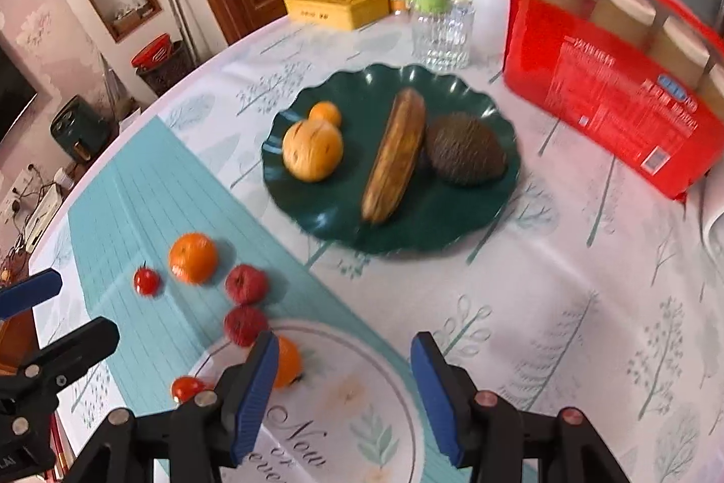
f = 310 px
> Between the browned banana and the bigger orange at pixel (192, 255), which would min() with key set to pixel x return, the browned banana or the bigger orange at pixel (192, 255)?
the bigger orange
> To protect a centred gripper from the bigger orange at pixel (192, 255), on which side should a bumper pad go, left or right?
left
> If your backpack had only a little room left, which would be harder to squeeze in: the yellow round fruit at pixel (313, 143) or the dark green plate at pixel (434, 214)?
the dark green plate
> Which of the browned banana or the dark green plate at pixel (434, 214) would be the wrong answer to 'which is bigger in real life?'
the browned banana
